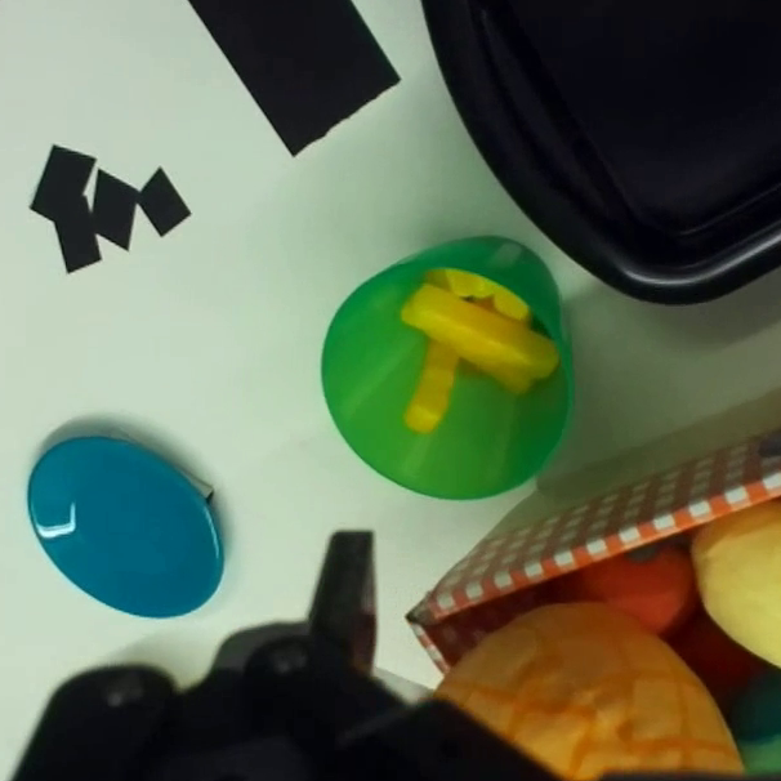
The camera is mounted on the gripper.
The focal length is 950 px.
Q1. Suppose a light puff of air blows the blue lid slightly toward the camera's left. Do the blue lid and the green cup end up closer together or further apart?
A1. further apart

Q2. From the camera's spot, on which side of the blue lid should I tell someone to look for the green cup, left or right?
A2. right

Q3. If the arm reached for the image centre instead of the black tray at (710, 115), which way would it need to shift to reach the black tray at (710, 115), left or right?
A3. right

